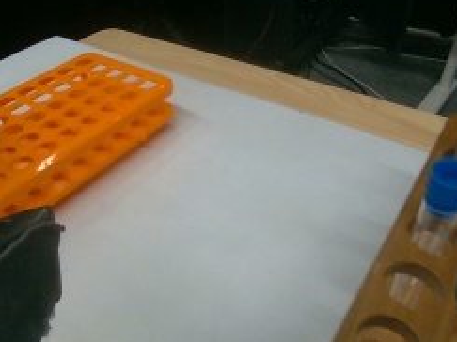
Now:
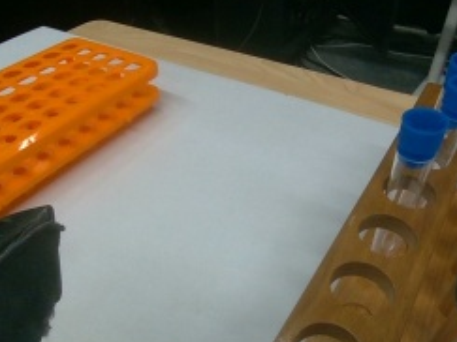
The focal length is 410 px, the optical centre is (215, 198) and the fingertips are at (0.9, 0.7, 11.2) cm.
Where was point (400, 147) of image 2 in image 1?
[428, 197]
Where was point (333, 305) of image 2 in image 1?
out of view
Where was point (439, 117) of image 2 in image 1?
out of view
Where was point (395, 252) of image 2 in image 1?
[421, 307]
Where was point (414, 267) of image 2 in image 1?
[442, 322]
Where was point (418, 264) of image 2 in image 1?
[445, 316]
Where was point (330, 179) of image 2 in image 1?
[349, 205]
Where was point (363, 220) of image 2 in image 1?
[388, 267]
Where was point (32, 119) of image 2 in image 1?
[49, 139]
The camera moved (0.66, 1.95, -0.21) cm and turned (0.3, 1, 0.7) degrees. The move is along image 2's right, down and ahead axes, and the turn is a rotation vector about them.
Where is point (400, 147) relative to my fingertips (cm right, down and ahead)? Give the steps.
In image 1: (428, 197)
Lens distortion: small
Without the rotation = (428, 197) rotated by (-0.3, -1, -0.7) degrees = (419, 197)
Shift in y = 197 − 147 = 50 px
Pixels from centre = 197 − 198 = -1 px
Depth = (focal length × move down − pixels from centre × move ahead) ÷ shift = (410 × 1.95 − (-1) × (-0.21)) ÷ 50 = (799.5 − 0.21) ÷ 50 = 799.29 ÷ 50 = 16.0 cm
Right of the camera = (x − centre x) × depth ÷ focal length = (400 − 215) × 16.0 ÷ 410 = 7.2 cm
Down from the camera = (y − centre y) × depth ÷ focal length = (147 − 198) × 16.0 ÷ 410 = -2.0 cm
From the fingertips = (right, down, depth) − fingertips = (7.2, -2.0, 16.0) − (0.9, 0.7, 11.2) = (6.3, -2.7, 4.8) cm
Is that point where the fingertips would close? no
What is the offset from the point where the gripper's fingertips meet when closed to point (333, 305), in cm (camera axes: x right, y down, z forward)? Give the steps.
In image 1: out of view, so can't triangulate
Depth ≈ 14.2 cm
Right of the camera = (x − centre x) × depth ÷ focal length = (333 − 215) × 14.2 ÷ 410 = 4.1 cm
Down from the camera = (y − centre y) × depth ÷ focal length = (305 − 198) × 14.2 ÷ 410 = 3.7 cm
From the fingertips = (right, down, depth) − fingertips = (4.1, 3.7, 14.2) − (0.9, 0.7, 11.2) = (3.2, 3.0, 3.0) cm
Is that point where the fingertips would close? no
